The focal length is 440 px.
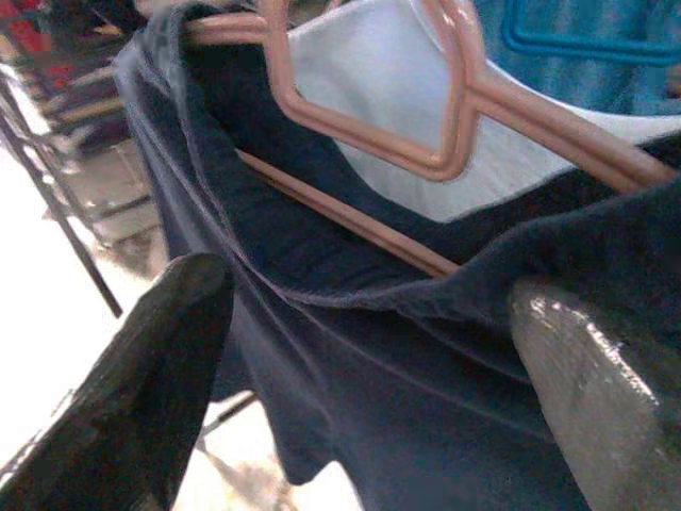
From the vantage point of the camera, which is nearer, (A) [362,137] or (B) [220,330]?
(B) [220,330]

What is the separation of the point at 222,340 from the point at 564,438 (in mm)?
68

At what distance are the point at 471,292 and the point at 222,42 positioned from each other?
0.422 feet

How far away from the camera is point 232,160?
0.168 m

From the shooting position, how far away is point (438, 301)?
111 millimetres

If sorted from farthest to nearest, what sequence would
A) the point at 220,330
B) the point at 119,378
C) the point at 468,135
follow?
the point at 468,135 → the point at 220,330 → the point at 119,378

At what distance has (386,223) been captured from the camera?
0.175 m

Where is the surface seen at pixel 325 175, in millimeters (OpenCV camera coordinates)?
(-9, -34, 186)

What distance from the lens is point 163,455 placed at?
0.218 feet

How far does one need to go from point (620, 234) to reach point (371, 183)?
122mm

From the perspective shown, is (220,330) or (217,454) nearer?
(220,330)

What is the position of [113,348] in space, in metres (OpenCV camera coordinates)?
(-0.034, 0.014, 0.062)

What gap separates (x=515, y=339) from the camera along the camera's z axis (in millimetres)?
95

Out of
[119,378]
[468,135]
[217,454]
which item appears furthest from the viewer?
[217,454]

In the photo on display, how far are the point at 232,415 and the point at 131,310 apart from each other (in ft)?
2.738

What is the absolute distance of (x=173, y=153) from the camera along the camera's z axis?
176mm

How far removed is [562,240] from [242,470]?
0.846m

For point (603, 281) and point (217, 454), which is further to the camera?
point (217, 454)

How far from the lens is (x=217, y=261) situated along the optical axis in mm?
91

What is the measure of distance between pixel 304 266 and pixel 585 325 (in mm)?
108

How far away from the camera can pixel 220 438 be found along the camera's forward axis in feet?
2.706

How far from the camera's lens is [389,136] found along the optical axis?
0.498 feet

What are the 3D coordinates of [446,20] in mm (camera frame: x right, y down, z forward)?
(26, -60, 111)
